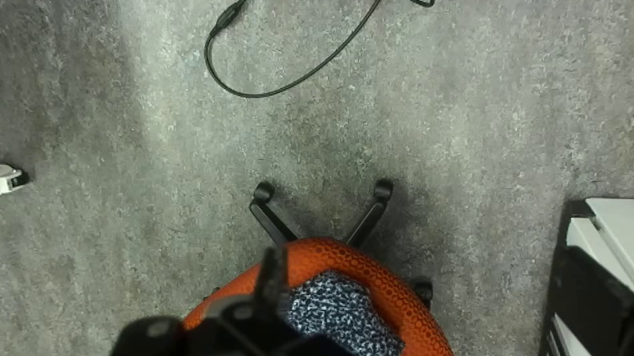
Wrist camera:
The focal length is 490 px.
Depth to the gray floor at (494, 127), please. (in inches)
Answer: 48.4 in.
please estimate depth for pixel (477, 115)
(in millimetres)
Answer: 1228 mm.
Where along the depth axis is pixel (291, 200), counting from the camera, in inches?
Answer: 57.5 in.
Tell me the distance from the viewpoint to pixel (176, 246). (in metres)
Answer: 1.642 m.
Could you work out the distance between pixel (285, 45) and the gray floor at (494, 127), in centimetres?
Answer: 57.7 cm.
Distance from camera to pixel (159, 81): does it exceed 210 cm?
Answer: No.
